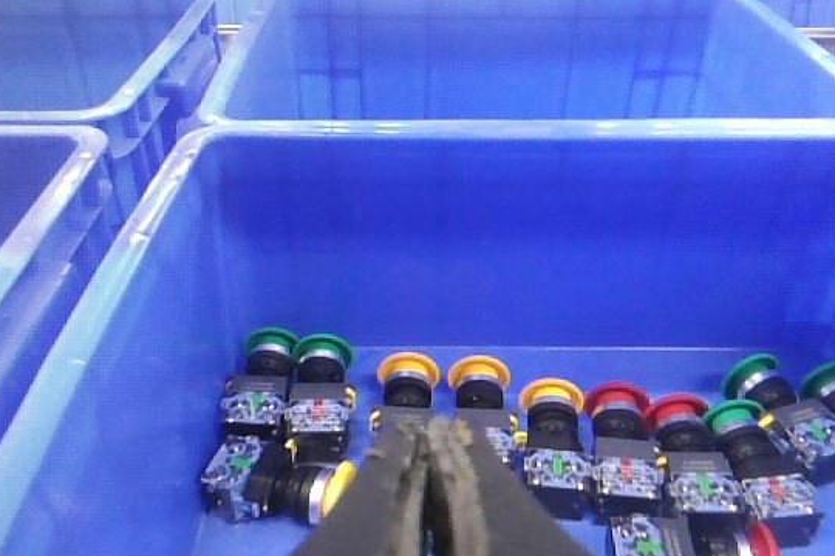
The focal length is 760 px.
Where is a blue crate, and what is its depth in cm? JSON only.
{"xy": [339, 53], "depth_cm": 71.8}
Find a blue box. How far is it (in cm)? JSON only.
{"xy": [648, 255], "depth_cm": 48.5}
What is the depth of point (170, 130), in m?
0.544
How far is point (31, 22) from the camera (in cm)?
69.6
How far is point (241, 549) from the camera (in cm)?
39.7
